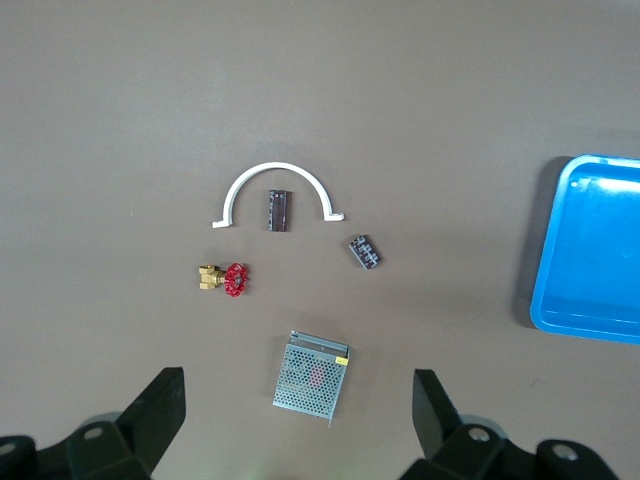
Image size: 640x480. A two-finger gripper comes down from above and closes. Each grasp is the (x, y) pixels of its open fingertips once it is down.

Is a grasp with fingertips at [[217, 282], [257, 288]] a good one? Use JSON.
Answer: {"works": true}

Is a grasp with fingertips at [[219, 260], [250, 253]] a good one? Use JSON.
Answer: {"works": false, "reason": "slips"}

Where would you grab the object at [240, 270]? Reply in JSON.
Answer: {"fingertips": [[218, 280], [258, 274]]}

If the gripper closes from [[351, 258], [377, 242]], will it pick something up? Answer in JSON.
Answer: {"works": true}

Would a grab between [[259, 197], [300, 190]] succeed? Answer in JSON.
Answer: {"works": true}

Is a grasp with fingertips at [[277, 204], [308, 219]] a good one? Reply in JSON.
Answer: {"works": false, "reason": "finger_hits_object"}

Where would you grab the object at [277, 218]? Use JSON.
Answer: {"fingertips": [[265, 208], [294, 210]]}

